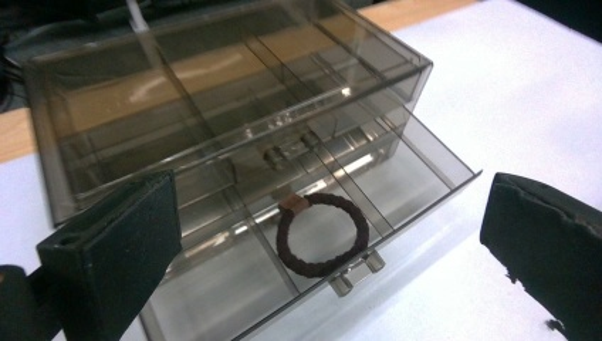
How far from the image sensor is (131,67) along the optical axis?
21.8cm

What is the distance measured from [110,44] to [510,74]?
0.43 meters

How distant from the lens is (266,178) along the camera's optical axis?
0.645 feet

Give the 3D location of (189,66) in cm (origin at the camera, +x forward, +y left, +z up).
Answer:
(23.4, 8.5, 8.0)

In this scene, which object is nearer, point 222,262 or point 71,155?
point 71,155

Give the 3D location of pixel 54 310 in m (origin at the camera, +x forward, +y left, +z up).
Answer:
(0.056, 0.045, -0.026)

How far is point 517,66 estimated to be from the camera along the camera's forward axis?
39.7 cm

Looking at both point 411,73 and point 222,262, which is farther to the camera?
point 222,262

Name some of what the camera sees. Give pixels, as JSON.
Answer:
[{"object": "open drawer", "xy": [426, 166]}]

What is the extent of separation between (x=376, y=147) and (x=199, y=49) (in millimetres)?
158

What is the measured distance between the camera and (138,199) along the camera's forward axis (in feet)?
0.23

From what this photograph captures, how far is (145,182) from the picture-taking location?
7.7cm

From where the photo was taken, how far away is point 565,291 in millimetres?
64

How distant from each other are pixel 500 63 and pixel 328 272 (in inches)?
14.90

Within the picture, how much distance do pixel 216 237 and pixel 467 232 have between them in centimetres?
20.3

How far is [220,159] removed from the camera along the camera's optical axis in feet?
0.52

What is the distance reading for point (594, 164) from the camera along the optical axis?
1.002 ft

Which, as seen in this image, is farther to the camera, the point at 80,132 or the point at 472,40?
the point at 472,40
